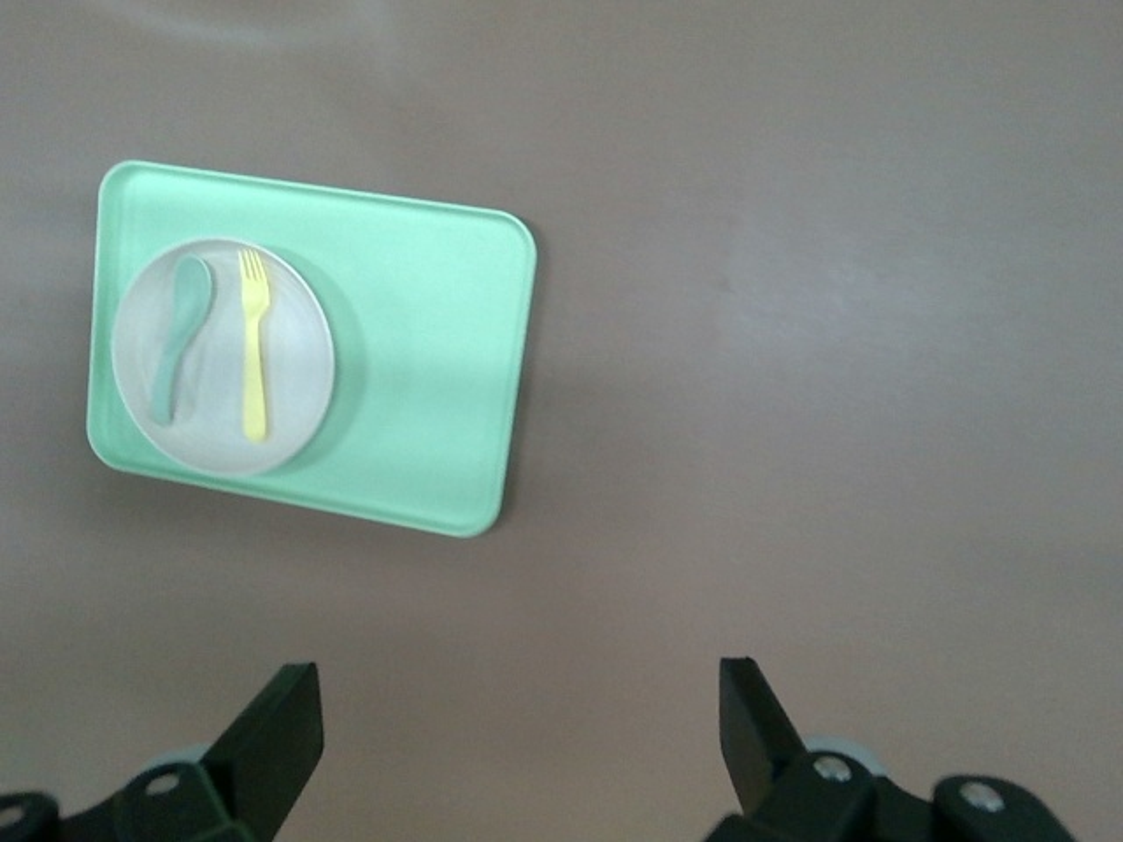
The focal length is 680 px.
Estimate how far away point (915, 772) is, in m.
0.55
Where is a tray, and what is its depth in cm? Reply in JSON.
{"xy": [441, 351], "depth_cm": 55.6}
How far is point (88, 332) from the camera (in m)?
0.60
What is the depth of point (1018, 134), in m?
0.48
